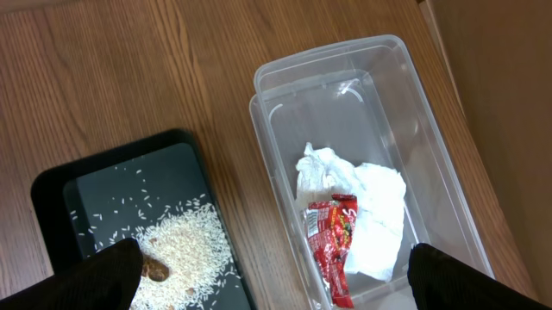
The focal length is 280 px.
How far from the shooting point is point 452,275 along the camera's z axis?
7.3 cm

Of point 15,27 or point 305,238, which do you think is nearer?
point 305,238

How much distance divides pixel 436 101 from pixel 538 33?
0.456 ft

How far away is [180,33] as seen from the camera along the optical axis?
1.307ft

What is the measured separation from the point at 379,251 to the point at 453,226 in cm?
9.5

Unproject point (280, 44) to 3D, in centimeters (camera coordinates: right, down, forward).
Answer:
(0.4, -16.8, 41.9)

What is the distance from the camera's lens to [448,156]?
32.2cm

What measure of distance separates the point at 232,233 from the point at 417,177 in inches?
10.42

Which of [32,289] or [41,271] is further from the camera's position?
[41,271]

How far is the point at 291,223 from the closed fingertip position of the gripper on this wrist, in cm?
28.5

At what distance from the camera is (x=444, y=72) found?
46.0 centimetres

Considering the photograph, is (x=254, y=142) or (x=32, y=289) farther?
(x=254, y=142)

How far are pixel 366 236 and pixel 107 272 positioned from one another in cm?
33.8

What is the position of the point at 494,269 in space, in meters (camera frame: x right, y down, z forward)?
(0.328, 0.171, 0.419)

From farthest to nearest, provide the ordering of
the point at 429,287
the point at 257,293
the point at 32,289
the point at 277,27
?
1. the point at 277,27
2. the point at 257,293
3. the point at 429,287
4. the point at 32,289

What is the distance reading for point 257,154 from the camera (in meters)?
0.388

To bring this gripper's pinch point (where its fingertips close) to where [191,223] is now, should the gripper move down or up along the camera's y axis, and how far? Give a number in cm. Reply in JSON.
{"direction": "down", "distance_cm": 5.3}

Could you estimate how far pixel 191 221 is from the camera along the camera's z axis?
1.175ft

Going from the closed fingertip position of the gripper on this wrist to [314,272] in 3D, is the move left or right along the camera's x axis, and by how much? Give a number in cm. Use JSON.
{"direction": "right", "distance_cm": 4.3}

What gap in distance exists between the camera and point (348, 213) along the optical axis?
12.92 inches

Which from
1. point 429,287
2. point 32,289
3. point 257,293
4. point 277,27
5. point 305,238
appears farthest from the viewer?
point 277,27

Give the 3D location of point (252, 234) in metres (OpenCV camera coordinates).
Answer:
(-0.034, 0.104, 0.371)

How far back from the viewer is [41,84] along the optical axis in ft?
1.178

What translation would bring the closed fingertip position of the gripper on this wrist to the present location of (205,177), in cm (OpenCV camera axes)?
(-9.4, -0.5, 27.5)

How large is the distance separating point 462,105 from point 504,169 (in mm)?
119

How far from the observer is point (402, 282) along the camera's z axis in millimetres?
390

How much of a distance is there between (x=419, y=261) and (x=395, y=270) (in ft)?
1.146
